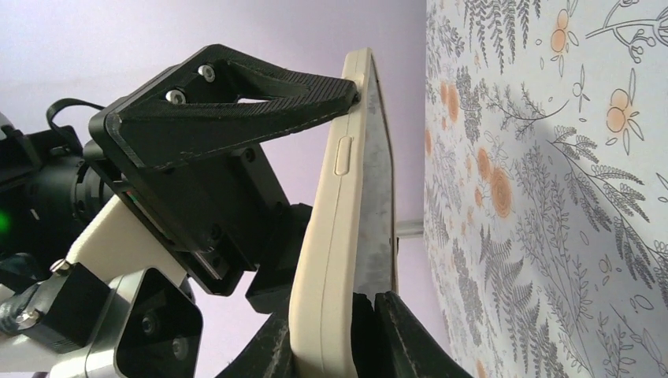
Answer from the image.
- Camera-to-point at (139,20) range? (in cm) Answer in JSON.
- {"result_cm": 52.3}
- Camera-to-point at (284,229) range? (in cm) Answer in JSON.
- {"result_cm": 19.7}
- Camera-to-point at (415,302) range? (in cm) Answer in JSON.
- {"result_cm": 64.8}
